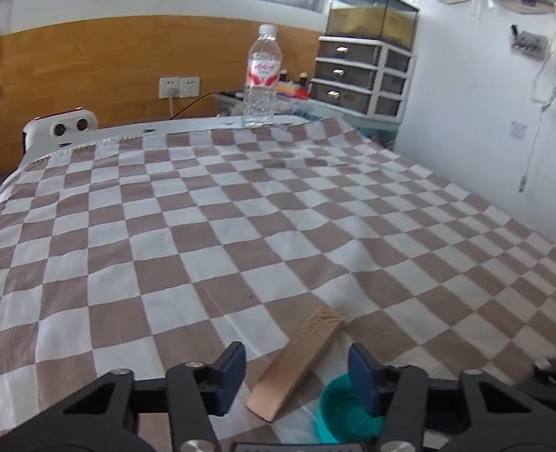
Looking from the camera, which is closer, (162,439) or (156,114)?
(162,439)

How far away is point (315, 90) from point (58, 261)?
1226 millimetres

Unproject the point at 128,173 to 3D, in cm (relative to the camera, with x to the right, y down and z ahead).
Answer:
(-19.1, -7.1, 40.4)

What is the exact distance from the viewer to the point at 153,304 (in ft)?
0.677

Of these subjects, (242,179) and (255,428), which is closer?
(255,428)

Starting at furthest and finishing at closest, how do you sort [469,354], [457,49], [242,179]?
[457,49] > [242,179] > [469,354]

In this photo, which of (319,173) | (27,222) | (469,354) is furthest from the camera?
(319,173)

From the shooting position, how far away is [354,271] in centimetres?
26.1

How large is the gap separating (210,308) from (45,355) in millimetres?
111

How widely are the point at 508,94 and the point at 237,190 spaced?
0.971 metres

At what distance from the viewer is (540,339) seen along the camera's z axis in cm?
20.3

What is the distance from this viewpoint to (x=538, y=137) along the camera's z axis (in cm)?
78.2

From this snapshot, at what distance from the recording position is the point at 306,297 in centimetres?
23.0

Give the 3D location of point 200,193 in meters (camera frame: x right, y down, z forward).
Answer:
(-0.085, -0.037, 0.369)

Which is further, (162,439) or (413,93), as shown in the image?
(413,93)

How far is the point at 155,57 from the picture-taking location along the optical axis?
1.152 m

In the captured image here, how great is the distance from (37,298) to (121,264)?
7.2 centimetres

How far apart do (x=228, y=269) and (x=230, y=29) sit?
4.405 feet

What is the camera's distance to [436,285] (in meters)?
0.259

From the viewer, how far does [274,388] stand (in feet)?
0.469

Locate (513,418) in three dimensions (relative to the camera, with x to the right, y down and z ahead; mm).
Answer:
(54, 42, 54)

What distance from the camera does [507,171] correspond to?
0.899 meters

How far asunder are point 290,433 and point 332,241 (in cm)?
19.3
